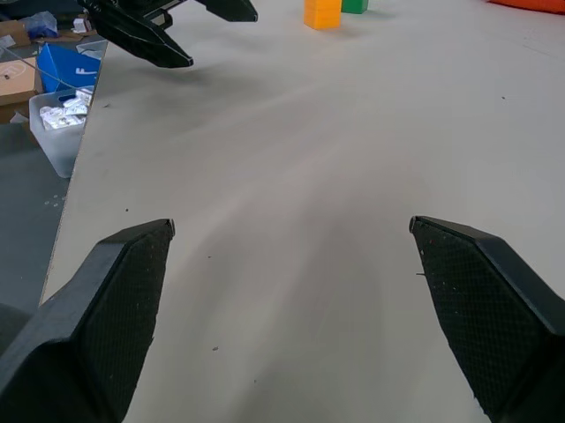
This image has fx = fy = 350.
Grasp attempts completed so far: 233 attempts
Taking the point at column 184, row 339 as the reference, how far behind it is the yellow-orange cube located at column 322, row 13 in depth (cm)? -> 26.0cm
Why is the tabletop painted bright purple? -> The tabletop isn't purple; it's a pale greyish white.
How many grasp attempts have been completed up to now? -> So far, 233 grasp attempts have been completed.
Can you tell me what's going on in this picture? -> Two black gripper fingers are held over a mostly bare pale tabletop with an orange block, a green block and another black gripper-like object near the far edge, while boxes and a bin sit on the floor to the left.
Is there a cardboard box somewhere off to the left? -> Yes, a brown cardboard box is on the floor at the left.
